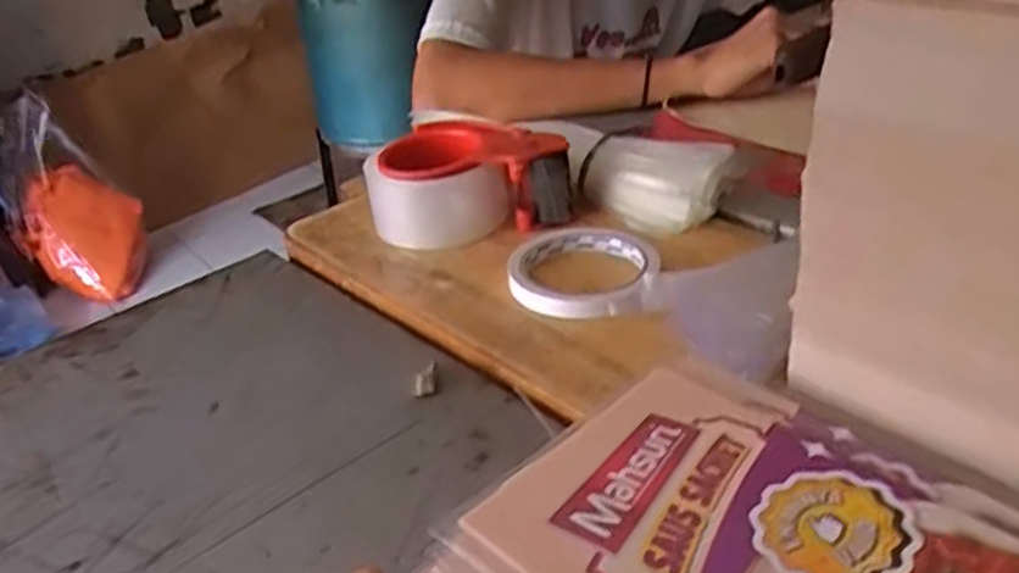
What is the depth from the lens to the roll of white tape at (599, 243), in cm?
54.2
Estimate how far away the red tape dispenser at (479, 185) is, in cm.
61.9
